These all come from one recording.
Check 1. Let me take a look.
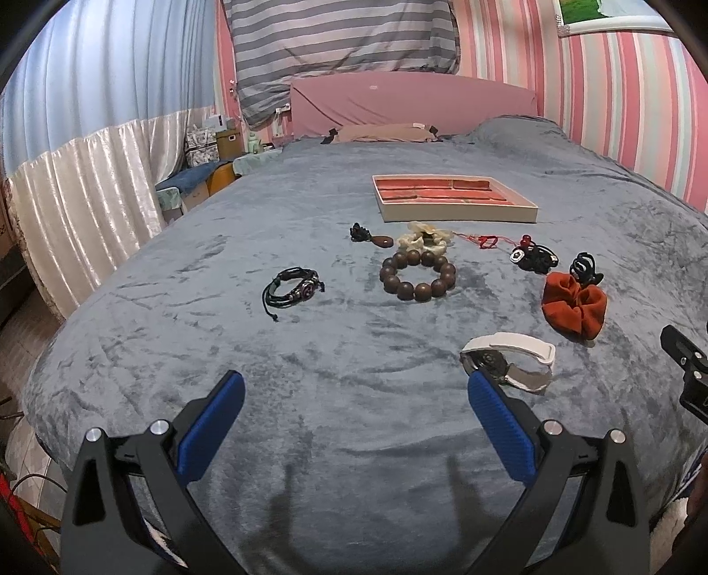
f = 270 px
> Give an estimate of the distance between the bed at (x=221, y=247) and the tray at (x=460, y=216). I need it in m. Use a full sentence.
The segment joining the bed at (x=221, y=247) and the tray at (x=460, y=216) has a length of 0.436 m.
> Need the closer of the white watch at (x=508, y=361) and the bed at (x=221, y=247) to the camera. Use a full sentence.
Of the white watch at (x=508, y=361) and the bed at (x=221, y=247), the one in front from the camera's view is the white watch.
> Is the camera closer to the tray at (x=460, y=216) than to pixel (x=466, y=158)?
Yes
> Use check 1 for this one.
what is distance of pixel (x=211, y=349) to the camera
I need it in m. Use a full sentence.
Relative to the camera, pixel (x=211, y=349) sits at a depth of 0.246 m.
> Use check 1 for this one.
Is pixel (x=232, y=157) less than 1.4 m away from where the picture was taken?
No
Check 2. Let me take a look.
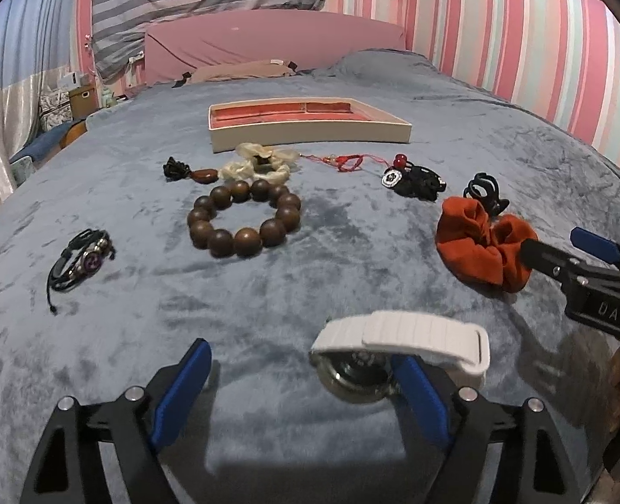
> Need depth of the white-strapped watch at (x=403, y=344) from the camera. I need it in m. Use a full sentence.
In camera coordinates, the white-strapped watch at (x=403, y=344) has a depth of 0.094 m.
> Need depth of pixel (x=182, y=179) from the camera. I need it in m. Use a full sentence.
Measured from the camera, pixel (x=182, y=179) is 0.274 m away.
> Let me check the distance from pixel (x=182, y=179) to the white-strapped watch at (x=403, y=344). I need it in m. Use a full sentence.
The white-strapped watch at (x=403, y=344) lies at a distance from pixel (x=182, y=179) of about 0.282 m.
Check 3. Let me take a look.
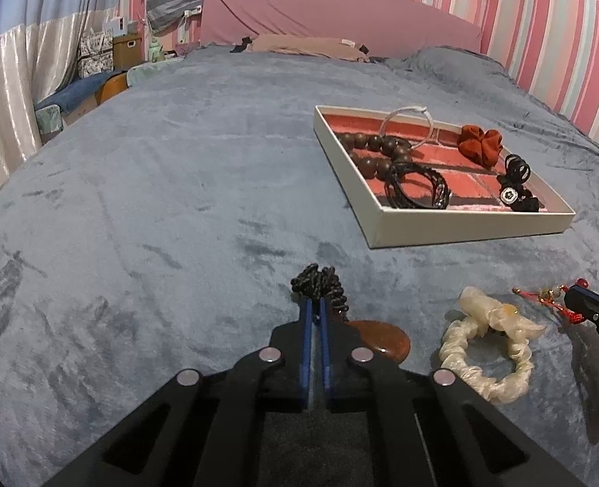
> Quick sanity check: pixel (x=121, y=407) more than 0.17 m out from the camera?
No
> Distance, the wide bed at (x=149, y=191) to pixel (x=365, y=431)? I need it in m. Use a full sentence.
distance from the wide bed at (x=149, y=191) to pixel (x=365, y=431) is roughly 0.242 m
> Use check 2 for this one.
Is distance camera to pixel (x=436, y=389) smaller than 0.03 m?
No
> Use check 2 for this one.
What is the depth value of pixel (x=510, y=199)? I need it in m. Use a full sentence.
The image puts pixel (x=510, y=199) at a depth of 0.301 m.
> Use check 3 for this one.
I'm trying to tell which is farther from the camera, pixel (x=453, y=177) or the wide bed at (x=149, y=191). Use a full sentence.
Comparing pixel (x=453, y=177) with the wide bed at (x=149, y=191), the object at greater depth is pixel (x=453, y=177).
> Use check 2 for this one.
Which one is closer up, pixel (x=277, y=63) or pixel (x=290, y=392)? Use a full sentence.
Of pixel (x=277, y=63) and pixel (x=290, y=392), the lower depth value goes to pixel (x=290, y=392).
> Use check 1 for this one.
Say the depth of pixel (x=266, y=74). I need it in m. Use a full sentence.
From the lens, pixel (x=266, y=74) is about 1.574 m away.
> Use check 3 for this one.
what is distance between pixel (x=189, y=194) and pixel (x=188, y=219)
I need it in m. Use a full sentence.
The direct distance between pixel (x=189, y=194) and pixel (x=188, y=219) works out to 0.035 m.
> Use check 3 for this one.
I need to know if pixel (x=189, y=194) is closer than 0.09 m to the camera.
No
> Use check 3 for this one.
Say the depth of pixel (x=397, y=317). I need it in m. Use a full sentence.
The distance between the camera and pixel (x=397, y=317) comes out to 0.146 m.
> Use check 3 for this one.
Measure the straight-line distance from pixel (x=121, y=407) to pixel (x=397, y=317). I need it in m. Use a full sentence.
A straight line from pixel (x=121, y=407) to pixel (x=397, y=317) would be 0.161 m long.
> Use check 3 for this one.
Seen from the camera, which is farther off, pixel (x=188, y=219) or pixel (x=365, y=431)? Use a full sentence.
Measured from the camera, the farther of pixel (x=188, y=219) and pixel (x=365, y=431) is pixel (x=188, y=219).
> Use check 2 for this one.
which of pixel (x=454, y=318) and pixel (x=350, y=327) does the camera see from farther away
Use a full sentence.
Between pixel (x=350, y=327) and pixel (x=454, y=318), the one that lies farther from the camera is pixel (x=454, y=318).
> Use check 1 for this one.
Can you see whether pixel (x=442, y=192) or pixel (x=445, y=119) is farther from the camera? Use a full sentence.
Ranking pixel (x=442, y=192) and pixel (x=445, y=119) by depth, the farther comes out as pixel (x=445, y=119).
